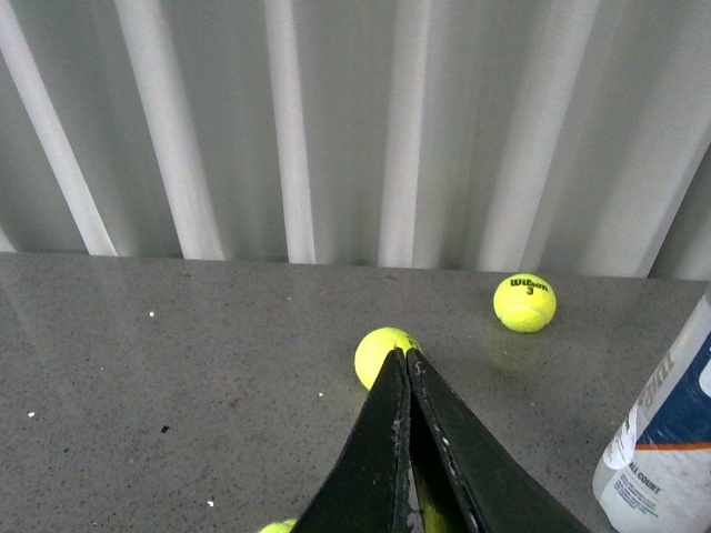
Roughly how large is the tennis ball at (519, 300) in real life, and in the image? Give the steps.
Actual size ≈ 6.7 cm
Edge pixels: (497, 289), (552, 317)
Size in the image = √((552 - 497)² + (317 - 289)²) = 62 px
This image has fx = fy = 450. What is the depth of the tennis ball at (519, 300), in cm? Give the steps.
Depth = focal length × actual size / size in the image = 450 × 6.7 / 62 = 48.6 cm
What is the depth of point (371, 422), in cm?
7.4
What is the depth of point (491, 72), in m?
0.49
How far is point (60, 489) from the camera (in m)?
0.35
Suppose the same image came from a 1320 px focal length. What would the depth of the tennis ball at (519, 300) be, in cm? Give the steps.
Depth = focal length × actual size / size in the image = 1320 × 6.7 / 62 = 142.6 cm
